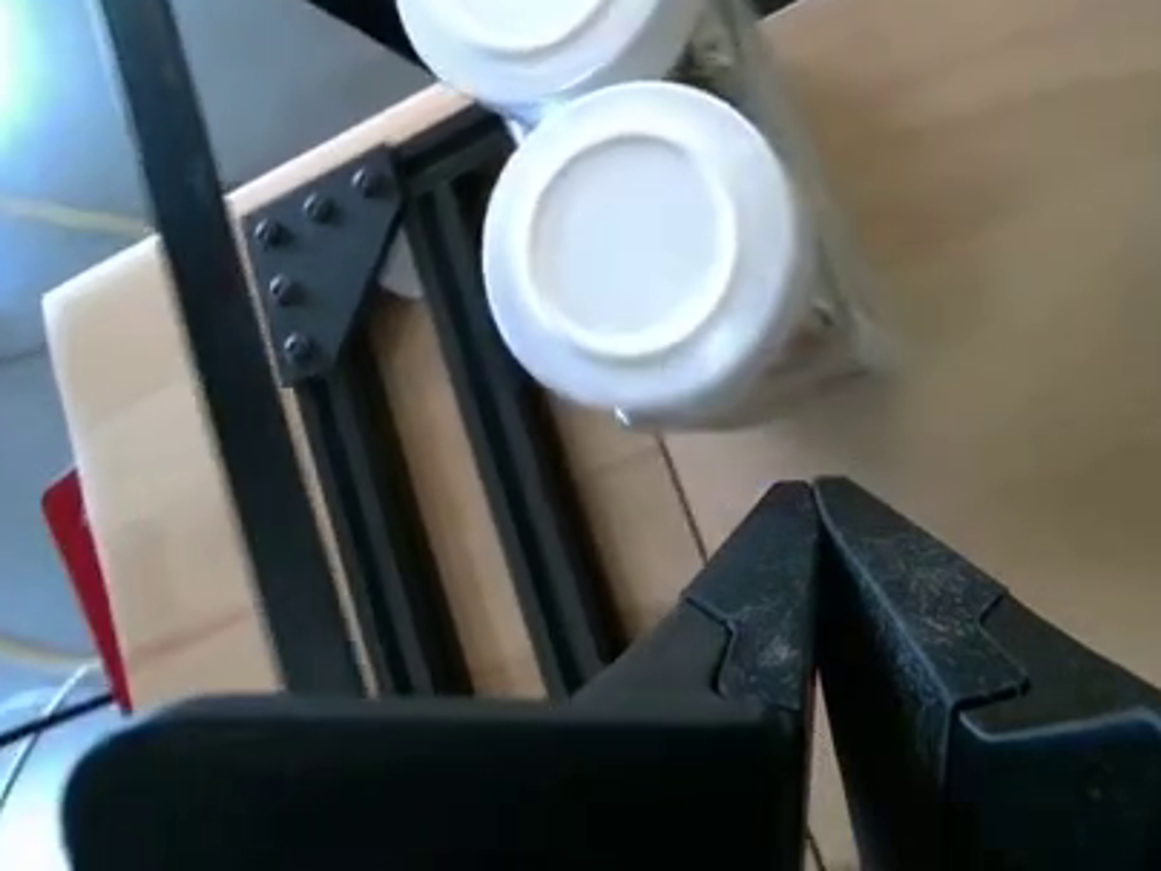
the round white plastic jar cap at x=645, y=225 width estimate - 4 centimetres.
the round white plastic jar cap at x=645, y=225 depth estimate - 12 centimetres.
